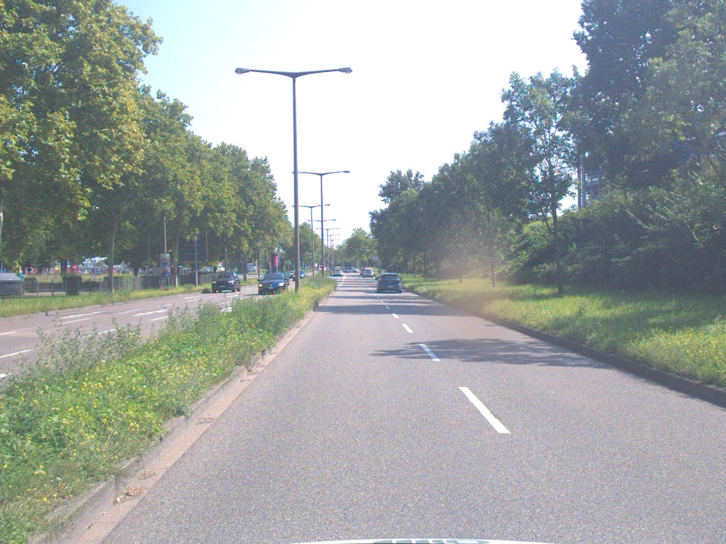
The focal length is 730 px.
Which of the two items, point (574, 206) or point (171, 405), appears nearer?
point (171, 405)

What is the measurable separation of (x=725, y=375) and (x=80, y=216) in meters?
32.5

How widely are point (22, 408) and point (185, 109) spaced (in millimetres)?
41617

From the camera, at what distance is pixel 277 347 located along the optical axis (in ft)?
45.8

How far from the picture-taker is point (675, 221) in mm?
24831

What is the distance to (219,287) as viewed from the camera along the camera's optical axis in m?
61.0

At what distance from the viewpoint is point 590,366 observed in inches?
484

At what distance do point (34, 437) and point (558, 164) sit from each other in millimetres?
27737

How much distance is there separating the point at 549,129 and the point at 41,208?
92.2ft

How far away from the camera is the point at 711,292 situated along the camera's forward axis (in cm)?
2230

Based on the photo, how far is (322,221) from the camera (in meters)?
67.9

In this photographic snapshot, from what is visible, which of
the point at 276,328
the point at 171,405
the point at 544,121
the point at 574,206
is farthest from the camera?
the point at 574,206

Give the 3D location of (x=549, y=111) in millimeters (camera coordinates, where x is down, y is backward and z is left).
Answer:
(-6072, -28717, -7402)

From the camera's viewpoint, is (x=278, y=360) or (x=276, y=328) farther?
(x=276, y=328)

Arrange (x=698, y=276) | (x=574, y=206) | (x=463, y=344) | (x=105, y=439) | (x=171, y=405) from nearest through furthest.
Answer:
(x=105, y=439) < (x=171, y=405) < (x=463, y=344) < (x=698, y=276) < (x=574, y=206)

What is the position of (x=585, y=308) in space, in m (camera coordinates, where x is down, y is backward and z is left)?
(1.10, -22.80, -7.00)

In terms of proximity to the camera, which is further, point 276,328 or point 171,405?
point 276,328

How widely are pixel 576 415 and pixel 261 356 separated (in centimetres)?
584

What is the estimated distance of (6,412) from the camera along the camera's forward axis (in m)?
6.35

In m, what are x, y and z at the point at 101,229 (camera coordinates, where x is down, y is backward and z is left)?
(-2.67, -48.47, 16.99)

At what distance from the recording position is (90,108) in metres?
30.2

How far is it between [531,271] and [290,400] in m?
39.2

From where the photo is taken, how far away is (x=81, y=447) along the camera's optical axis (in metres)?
5.31
